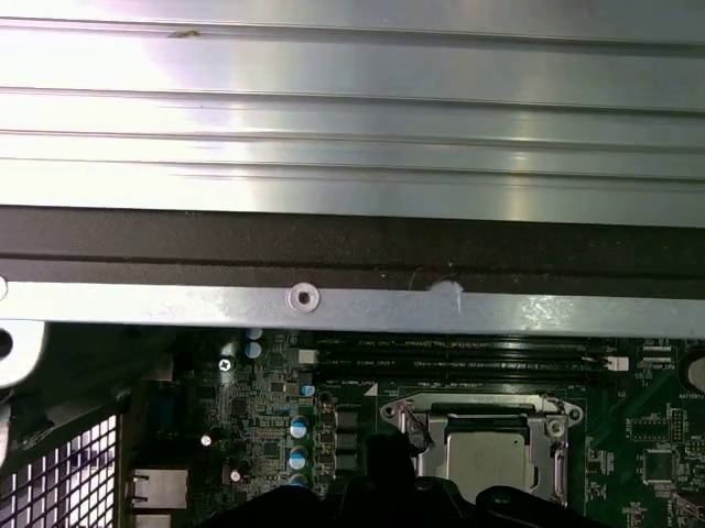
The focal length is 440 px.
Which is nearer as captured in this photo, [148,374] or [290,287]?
[290,287]

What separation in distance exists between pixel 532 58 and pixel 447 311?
23.9cm

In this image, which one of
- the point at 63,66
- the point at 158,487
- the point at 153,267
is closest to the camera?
the point at 153,267

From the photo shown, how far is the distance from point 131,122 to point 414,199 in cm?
17.0

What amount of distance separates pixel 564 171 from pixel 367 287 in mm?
230

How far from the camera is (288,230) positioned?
0.227ft

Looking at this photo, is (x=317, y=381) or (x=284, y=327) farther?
(x=317, y=381)

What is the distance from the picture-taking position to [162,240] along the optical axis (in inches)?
2.71

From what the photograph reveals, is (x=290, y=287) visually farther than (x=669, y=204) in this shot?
No

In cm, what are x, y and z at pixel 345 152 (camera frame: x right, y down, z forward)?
(-0.3, -6.8, 25.2)

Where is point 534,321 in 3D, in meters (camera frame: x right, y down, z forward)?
(0.030, 0.008, 0.071)

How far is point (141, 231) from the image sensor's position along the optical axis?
0.069m

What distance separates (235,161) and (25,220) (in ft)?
0.635

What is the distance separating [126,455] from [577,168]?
277 millimetres

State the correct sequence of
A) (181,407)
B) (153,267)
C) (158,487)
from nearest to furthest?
1. (153,267)
2. (158,487)
3. (181,407)

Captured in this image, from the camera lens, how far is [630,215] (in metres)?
0.257

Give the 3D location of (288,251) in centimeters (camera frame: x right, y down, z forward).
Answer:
(-1.0, -0.3, 6.9)

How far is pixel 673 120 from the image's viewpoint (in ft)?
0.827

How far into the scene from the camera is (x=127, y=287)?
2.73 inches

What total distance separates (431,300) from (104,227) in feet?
0.175

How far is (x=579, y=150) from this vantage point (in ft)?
0.833

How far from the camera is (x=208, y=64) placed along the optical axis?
249 millimetres

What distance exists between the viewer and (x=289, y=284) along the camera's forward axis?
7.0 centimetres
